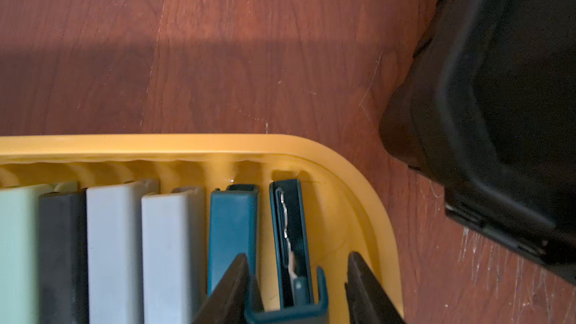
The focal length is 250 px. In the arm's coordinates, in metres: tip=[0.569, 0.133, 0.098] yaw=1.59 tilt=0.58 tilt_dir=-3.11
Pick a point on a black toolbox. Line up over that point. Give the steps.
Black toolbox: pixel (551, 63)
Going straight down, the gripper lands at: (304, 232)
Error right in the picture ≈ 0.048 m
Error up in the picture ≈ 0.057 m
Picture right, in the arm's axes = (cos(yaw), sin(yaw)) = (cos(1.59), sin(1.59)) = (-0.019, 1.000)
Picture up, in the arm's axes = (-sin(yaw), cos(yaw)) = (-1.000, -0.019)
Move = error right × picture right + error up × picture up = 0.048 × (-0.019, 1.000) + 0.057 × (-1.000, -0.019) = (-0.058, 0.047) m
Target = tip + move = (0.569, 0.133) + (-0.058, 0.047) = (0.511, 0.180) m
Distance to move = √((-0.058)² + 0.047²) = 0.075 m
Already lined up (within 0.02 m)? 0.075 ≥ 0.02, so no
